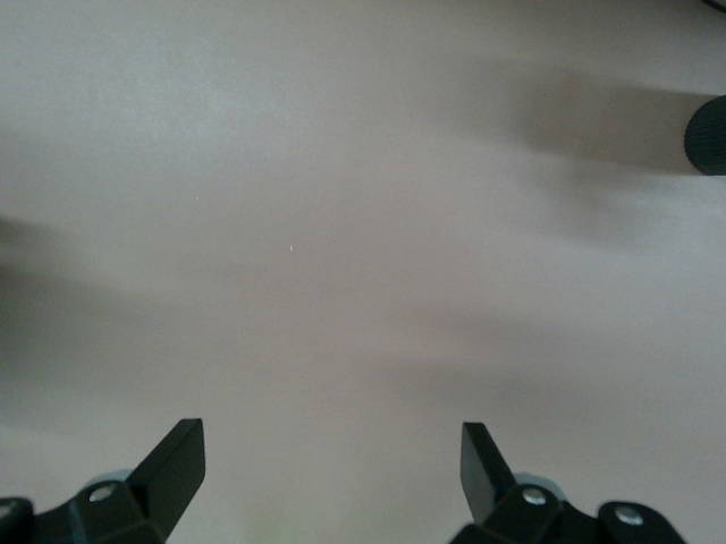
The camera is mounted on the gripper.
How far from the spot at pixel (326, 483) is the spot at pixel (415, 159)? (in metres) 0.463 m
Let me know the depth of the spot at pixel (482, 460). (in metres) 0.121 m
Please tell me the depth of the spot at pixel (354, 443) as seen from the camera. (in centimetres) 61.1 cm
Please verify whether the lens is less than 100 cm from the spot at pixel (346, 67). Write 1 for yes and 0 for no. 1
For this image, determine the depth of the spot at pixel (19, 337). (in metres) 0.577 m
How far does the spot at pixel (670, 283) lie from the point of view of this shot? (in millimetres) 575 mm
